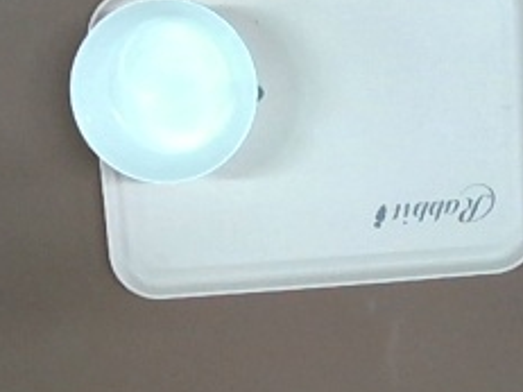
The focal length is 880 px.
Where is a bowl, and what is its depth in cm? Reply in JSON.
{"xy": [166, 80], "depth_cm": 59.1}
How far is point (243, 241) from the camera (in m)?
0.625
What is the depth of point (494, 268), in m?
0.627
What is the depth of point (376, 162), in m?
0.618
